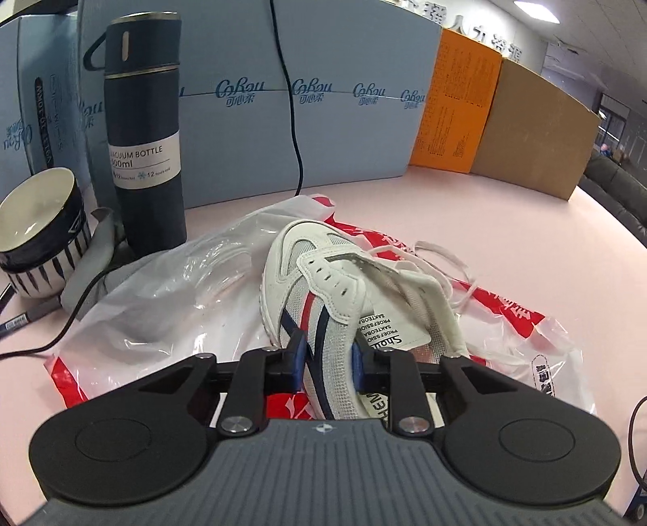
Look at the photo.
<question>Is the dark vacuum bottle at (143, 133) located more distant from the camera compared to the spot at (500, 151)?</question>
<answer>No.</answer>
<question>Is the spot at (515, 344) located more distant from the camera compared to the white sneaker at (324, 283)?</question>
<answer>Yes.</answer>
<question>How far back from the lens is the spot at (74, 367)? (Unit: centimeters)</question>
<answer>14.5</answer>
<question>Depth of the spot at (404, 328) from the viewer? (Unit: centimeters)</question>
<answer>15.5</answer>
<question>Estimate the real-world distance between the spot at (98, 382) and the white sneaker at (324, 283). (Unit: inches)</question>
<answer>6.6</answer>
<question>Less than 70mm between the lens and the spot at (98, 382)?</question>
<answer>No.</answer>
